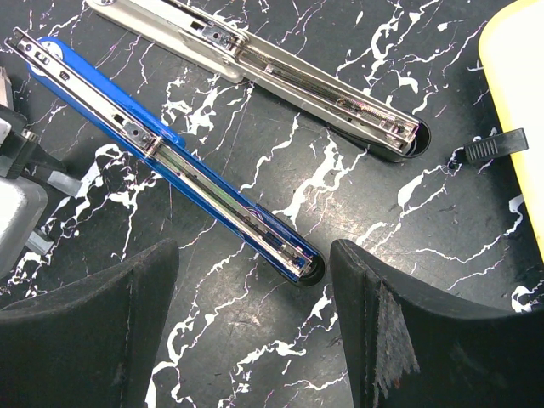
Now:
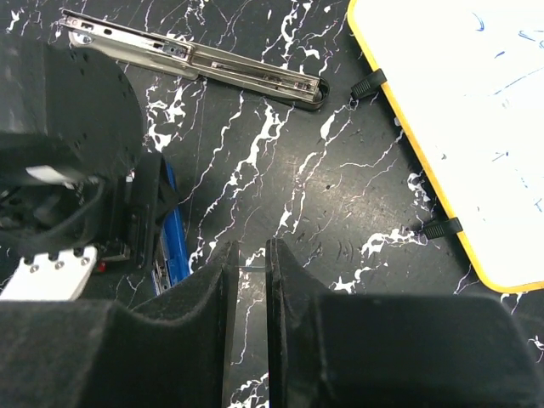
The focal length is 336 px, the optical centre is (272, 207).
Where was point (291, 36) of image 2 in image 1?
[383, 54]
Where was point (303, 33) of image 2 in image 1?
[401, 53]
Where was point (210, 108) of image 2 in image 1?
[249, 126]
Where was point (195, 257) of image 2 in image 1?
[180, 330]
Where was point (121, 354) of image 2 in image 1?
on the gripper
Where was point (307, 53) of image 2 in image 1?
[401, 81]
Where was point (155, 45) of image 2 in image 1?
[193, 24]
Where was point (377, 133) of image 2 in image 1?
[480, 217]
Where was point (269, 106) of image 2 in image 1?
[331, 143]
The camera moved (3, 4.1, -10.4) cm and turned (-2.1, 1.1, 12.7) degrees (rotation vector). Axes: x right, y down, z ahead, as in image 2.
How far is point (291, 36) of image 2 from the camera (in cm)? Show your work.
Match in image 1: (383, 54)
Lens distortion: small
Without the rotation = (383, 54) rotated by (2.1, -1.1, -12.7) degrees = (340, 19)
Disparity in x = 340 - 291 = 49 px
Pixels from centre = 340 - 272 = 68 px
Depth = (focal length * move right - pixels from centre * move ahead) / disparity = (336 * 3 - 68 * (-10.4)) / 49 = (1008 - (-707.2)) / 49 = 1715.2 / 49 = 35.0 cm
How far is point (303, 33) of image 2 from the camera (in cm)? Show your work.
Match in image 1: (401, 53)
Lens distortion: small
Without the rotation = (401, 53) rotated by (2.1, -1.1, -12.7) degrees = (357, 15)
Disparity in x = 357 - 303 = 54 px
Pixels from centre = 357 - 272 = 85 px
Depth = (focal length * move right - pixels from centre * move ahead) / disparity = (336 * 3 - 85 * (-10.4)) / 54 = (1008 - (-884)) / 54 = 1892 / 54 = 35.0 cm
